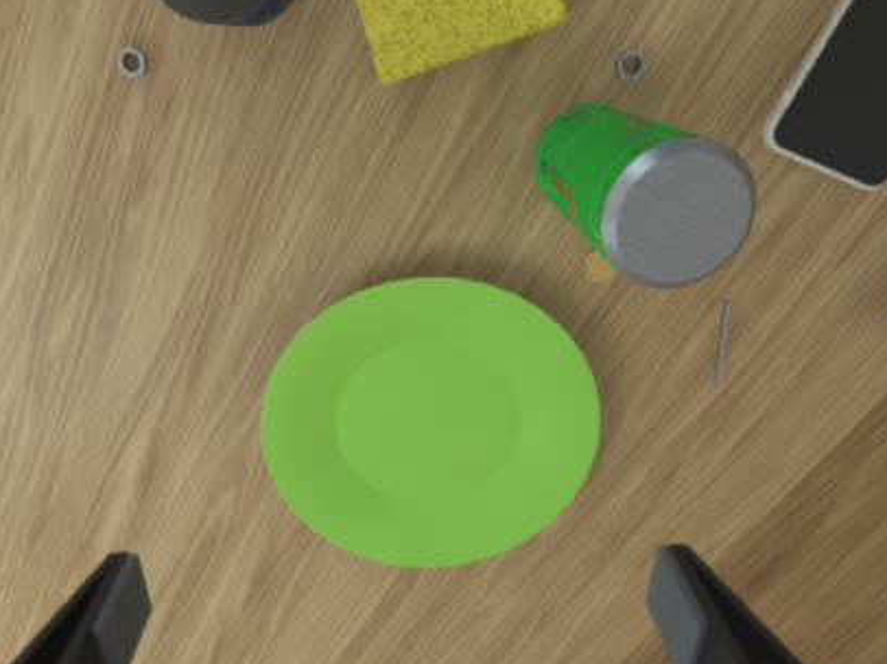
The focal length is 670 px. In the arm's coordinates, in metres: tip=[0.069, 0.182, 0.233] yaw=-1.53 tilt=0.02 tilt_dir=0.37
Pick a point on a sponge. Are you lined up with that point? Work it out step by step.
Sponge: at (451, 5)
Spot straight below the gripper: (393, 217)
Gap right in the picture ≈ 0.028 m
Gap up in the picture ≈ 0.099 m
Picture right, in the arm's axes = (cos(yaw), sin(yaw)) = (cos(-1.53), sin(-1.53)) = (0.041, -0.999)
Picture up, in the arm's axes = (-sin(yaw), cos(yaw)) = (0.999, 0.041)
Move = gap right · picture right + gap up · picture up = 0.028 · (0.041, -0.999) + 0.099 · (0.999, 0.041) = (0.100, -0.024) m
Target = tip + move = (0.069, 0.182) + (0.100, -0.024) = (0.169, 0.158) m
Length of the move = √(0.100² + (-0.024)²) = 0.103 m
Lined up (within 0.02 m)? 0.103 ≥ 0.02, so no
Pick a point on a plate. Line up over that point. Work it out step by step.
Plate: at (431, 422)
Spot straight below the gripper: (393, 217)
Gap right in the picture ≈ 0.022 m
Gap up in the picture ≈ -0.128 m
Picture right, in the arm's axes = (cos(yaw), sin(yaw)) = (cos(-1.53), sin(-1.53)) = (0.041, -0.999)
Picture up, in the arm's axes = (-sin(yaw), cos(yaw)) = (0.999, 0.041)
Move = gap right · picture right + gap up · picture up = 0.022 · (0.041, -0.999) + (-0.128) · (0.999, 0.041) = (-0.127, -0.027) m
Target = tip + move = (0.069, 0.182) + (-0.127, -0.027) = (-0.058, 0.155) m
Length of the move = √((-0.127)² + (-0.027)²) = 0.130 m
Already lined up (within 0.02 m)? 0.130 ≥ 0.02, so no
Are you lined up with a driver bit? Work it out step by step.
Driver bit: at (722, 341)
Spot straight below the gripper: (393, 217)
Gap right in the picture ≈ 0.190 m
Gap up in the picture ≈ -0.077 m
Picture right, in the arm's axes = (cos(yaw), sin(yaw)) = (cos(-1.53), sin(-1.53)) = (0.041, -0.999)
Picture up, in the arm's axes = (-sin(yaw), cos(yaw)) = (0.999, 0.041)
Move = gap right · picture right + gap up · picture up = 0.190 · (0.041, -0.999) + (-0.077) · (0.999, 0.041) = (-0.069, -0.193) m
Target = tip + move = (0.069, 0.182) + (-0.069, -0.193) = (0.000, -0.011) m
Length of the move = √((-0.069)² + (-0.193)²) = 0.205 m
Lined up (within 0.02 m)? 0.205 ≥ 0.02, so no
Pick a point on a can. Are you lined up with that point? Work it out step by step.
Can: at (647, 193)
Spot straight below the gripper: (393, 217)
Gap right in the picture ≈ 0.087 m
Gap up in the picture ≈ 0.038 m
Picture right, in the arm's axes = (cos(yaw), sin(yaw)) = (cos(-1.53), sin(-1.53)) = (0.041, -0.999)
Picture up, in the arm's axes = (-sin(yaw), cos(yaw)) = (0.999, 0.041)
Move = gap right · picture right + gap up · picture up = 0.087 · (0.041, -0.999) + 0.038 · (0.999, 0.041) = (0.042, -0.085) m
Target = tip + move = (0.069, 0.182) + (0.042, -0.085) = (0.111, 0.097) m
Length of the move = √(0.042² + (-0.085)²) = 0.095 m
Lined up (within 0.02 m)? 0.095 ≥ 0.02, so no
